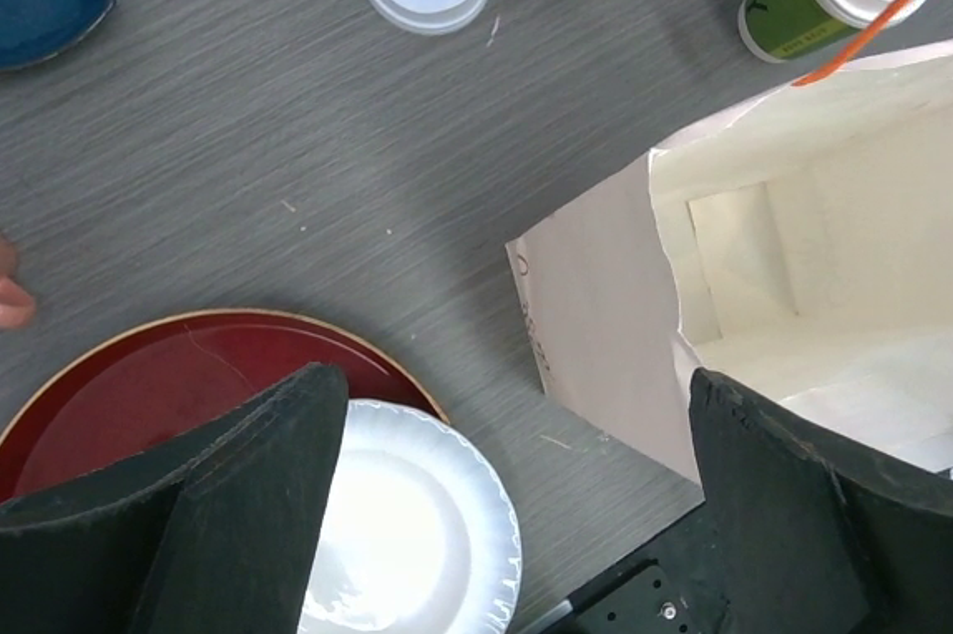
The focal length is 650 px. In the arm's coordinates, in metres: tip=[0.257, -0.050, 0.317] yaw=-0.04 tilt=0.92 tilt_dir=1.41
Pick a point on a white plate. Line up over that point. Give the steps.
White plate: at (415, 576)
Going straight down, the gripper lands at: (445, 341)
Error right in the image ≈ -0.019 m
Error up in the image ≈ -0.153 m
Image right, in the arm's axes = (cos(yaw), sin(yaw)) = (cos(-0.04), sin(-0.04)) = (0.999, -0.040)
Image up, in the arm's axes = (-sin(yaw), cos(yaw)) = (0.040, 0.999)
Move = error right × image right + error up × image up = -0.019 × (0.999, -0.040) + (-0.153) × (0.040, 0.999) = (-0.025, -0.152) m
Goal = tip + move = (0.257, -0.050) + (-0.025, -0.152) = (0.232, -0.202) m
Distance to move = √((-0.025)² + (-0.152)²) = 0.154 m
Already lined up (within 0.02 m)? 0.154 ≥ 0.02, so no
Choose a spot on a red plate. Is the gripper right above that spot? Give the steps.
Red plate: at (160, 379)
Going straight down, the gripper lands at: (445, 341)
Error right in the image ≈ -0.179 m
Error up in the image ≈ -0.024 m
Image right, in the arm's axes = (cos(yaw), sin(yaw)) = (cos(-0.04), sin(-0.04)) = (0.999, -0.040)
Image up, in the arm's axes = (-sin(yaw), cos(yaw)) = (0.040, 0.999)
Move = error right × image right + error up × image up = -0.179 × (0.999, -0.040) + (-0.024) × (0.040, 0.999) = (-0.180, -0.017) m
Goal = tip + move = (0.257, -0.050) + (-0.180, -0.017) = (0.077, -0.067) m
Distance to move = √((-0.180)² + (-0.017)²) = 0.181 m
Lined up (within 0.02 m)? 0.181 ≥ 0.02, so no
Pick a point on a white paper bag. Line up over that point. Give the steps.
White paper bag: at (839, 244)
Going straight down, the gripper lands at: (445, 341)
Error right in the image ≈ 0.259 m
Error up in the image ≈ 0.066 m
Image right, in the arm's axes = (cos(yaw), sin(yaw)) = (cos(-0.04), sin(-0.04)) = (0.999, -0.040)
Image up, in the arm's axes = (-sin(yaw), cos(yaw)) = (0.040, 0.999)
Move = error right × image right + error up × image up = 0.259 × (0.999, -0.040) + 0.066 × (0.040, 0.999) = (0.261, 0.056) m
Goal = tip + move = (0.257, -0.050) + (0.261, 0.056) = (0.518, 0.006) m
Distance to move = √(0.261² + 0.056²) = 0.267 m
Already lined up (within 0.02 m)? 0.267 ≥ 0.02, so no
